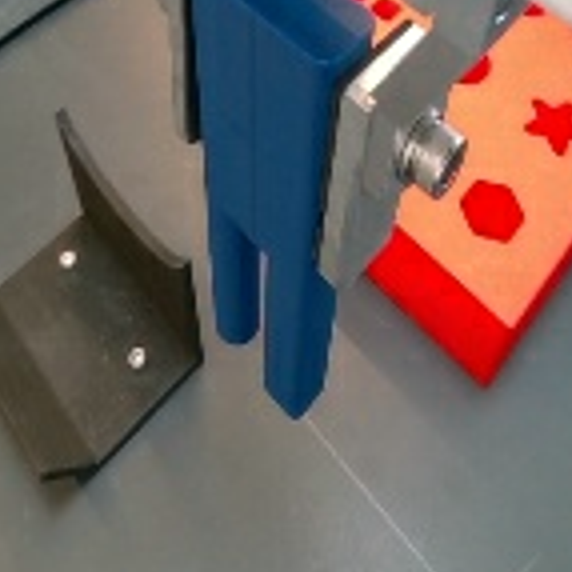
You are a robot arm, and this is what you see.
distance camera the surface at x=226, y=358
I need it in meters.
about 0.375 meters
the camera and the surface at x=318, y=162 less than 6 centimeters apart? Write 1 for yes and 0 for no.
0
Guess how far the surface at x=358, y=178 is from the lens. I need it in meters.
about 0.116 meters
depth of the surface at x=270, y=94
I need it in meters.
about 0.120 meters
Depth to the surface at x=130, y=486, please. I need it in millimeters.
about 337 millimeters
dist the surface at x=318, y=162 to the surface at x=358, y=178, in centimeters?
about 0.9 centimeters
